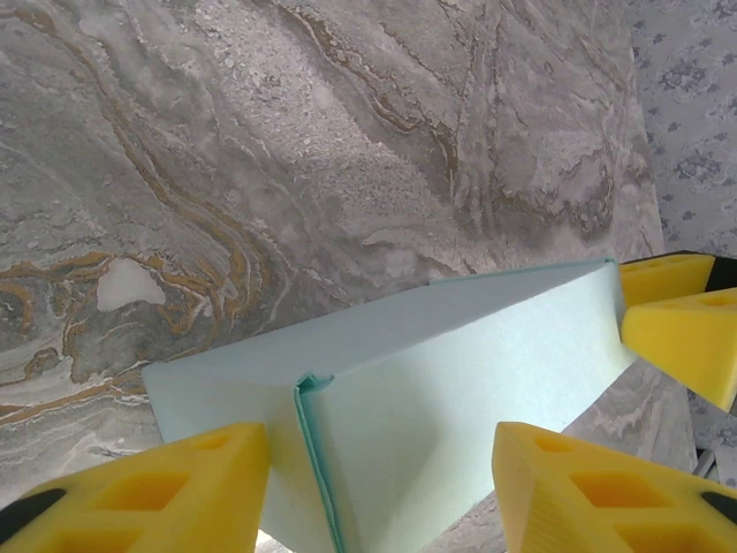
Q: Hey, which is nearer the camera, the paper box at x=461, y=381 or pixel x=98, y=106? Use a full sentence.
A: Between the paper box at x=461, y=381 and pixel x=98, y=106, the one closer to the camera is the paper box at x=461, y=381.
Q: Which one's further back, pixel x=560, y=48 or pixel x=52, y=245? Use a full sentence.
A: Of pixel x=560, y=48 and pixel x=52, y=245, the camera is farther from pixel x=560, y=48.
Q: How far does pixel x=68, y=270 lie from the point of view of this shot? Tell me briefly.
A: The camera is separated from pixel x=68, y=270 by 14.5cm.
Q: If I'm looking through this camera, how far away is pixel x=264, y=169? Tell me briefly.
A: The z-distance from the camera to pixel x=264, y=169 is 19.6cm.
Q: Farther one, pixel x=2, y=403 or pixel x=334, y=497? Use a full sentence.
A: When pixel x=2, y=403 and pixel x=334, y=497 are compared by camera distance, the farther is pixel x=2, y=403.
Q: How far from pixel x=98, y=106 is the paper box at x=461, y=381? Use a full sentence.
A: As the crow flies, the paper box at x=461, y=381 to pixel x=98, y=106 is 15.2cm.
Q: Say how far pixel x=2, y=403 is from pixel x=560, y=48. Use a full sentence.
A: In the real scene, pixel x=2, y=403 and pixel x=560, y=48 are separated by 46.1cm, point to point.
